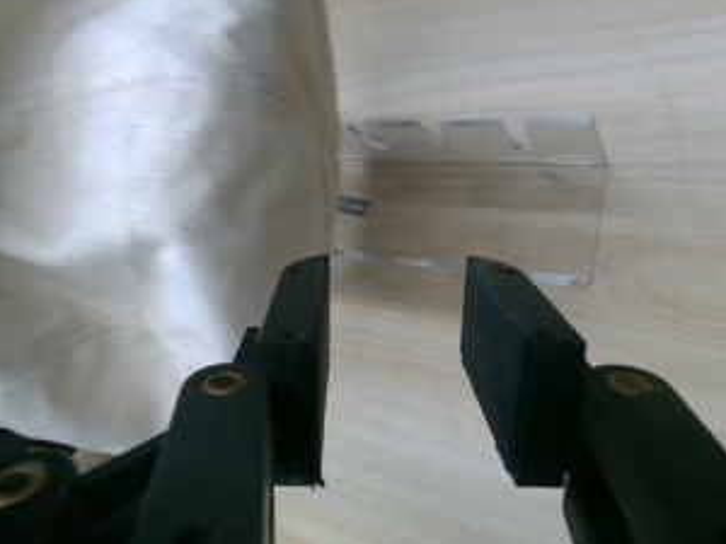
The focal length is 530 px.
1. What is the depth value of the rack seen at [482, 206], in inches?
Approximately 11.4 inches.
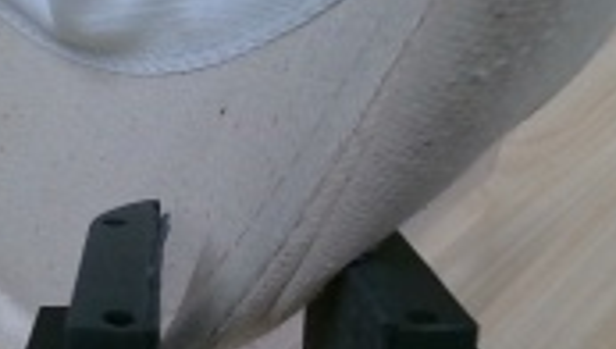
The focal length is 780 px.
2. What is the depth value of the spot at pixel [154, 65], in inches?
Approximately 6.1 inches.
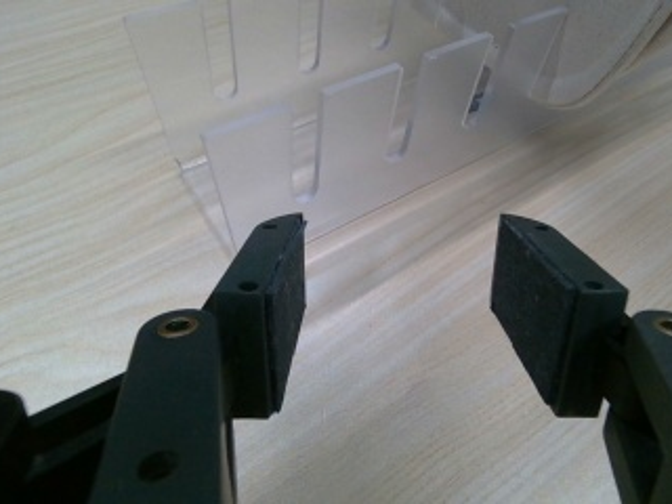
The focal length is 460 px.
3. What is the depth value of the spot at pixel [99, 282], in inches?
Approximately 6.8 inches.
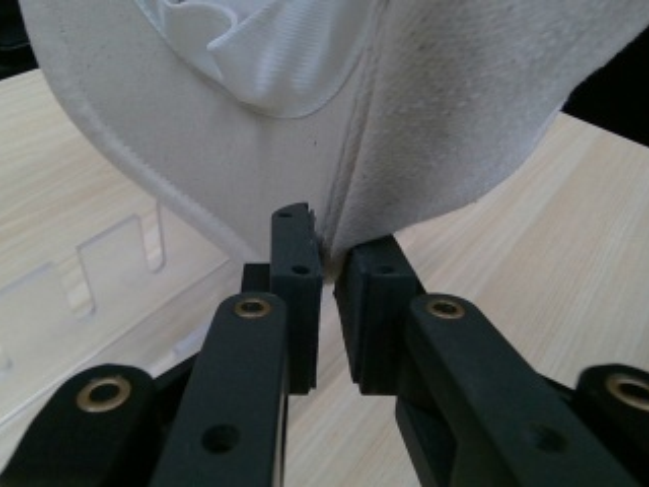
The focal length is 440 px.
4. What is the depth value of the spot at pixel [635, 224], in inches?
Approximately 12.8 inches.
